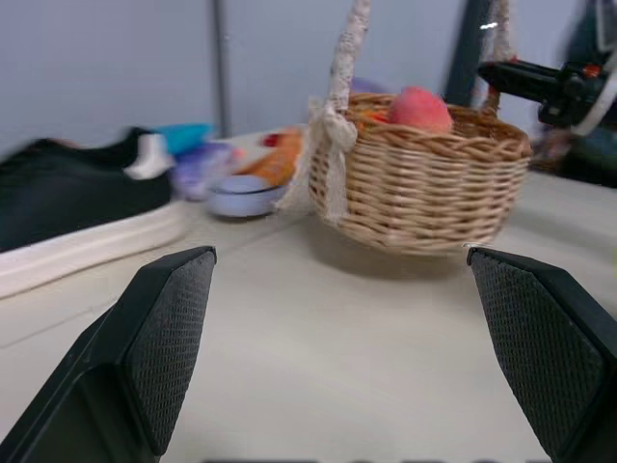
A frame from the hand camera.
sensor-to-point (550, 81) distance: 32.0 cm
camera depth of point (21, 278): 30.3 cm
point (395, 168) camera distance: 27.5 cm
